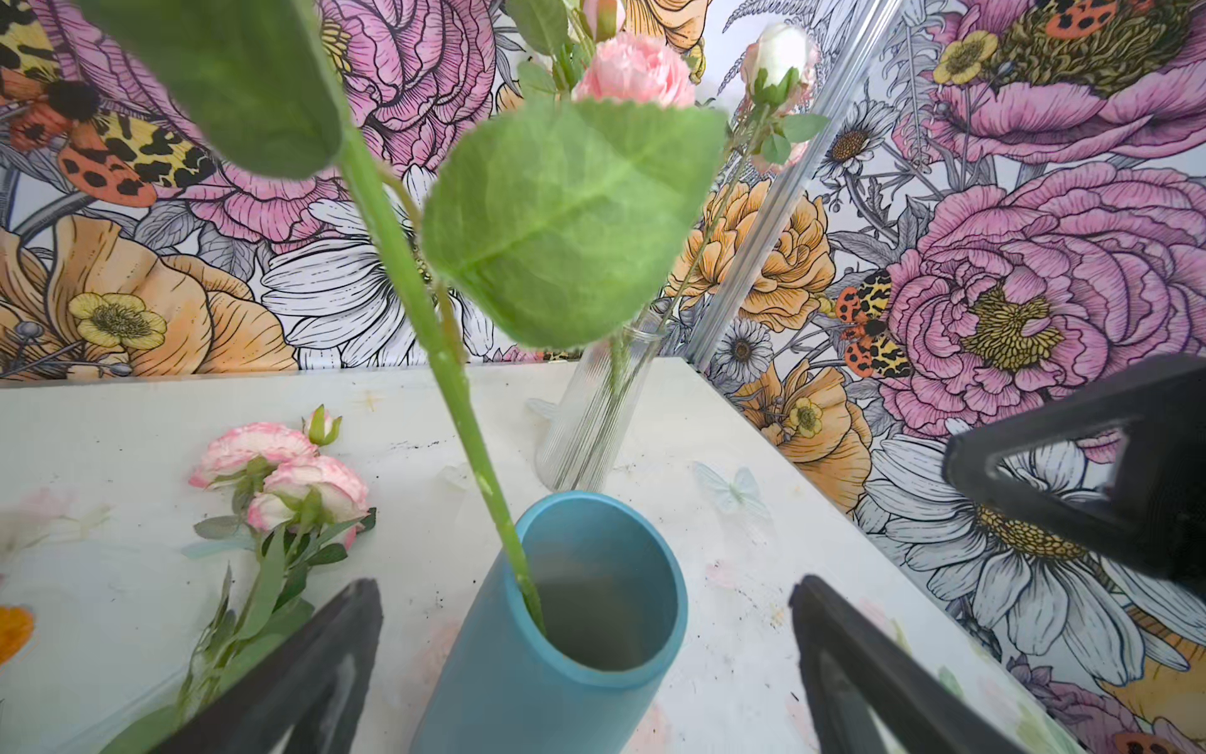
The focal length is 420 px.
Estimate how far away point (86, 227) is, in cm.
34.9
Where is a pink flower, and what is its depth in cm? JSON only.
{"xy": [638, 71], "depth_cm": 23.2}
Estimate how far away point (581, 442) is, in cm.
44.6
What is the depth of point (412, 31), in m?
0.385
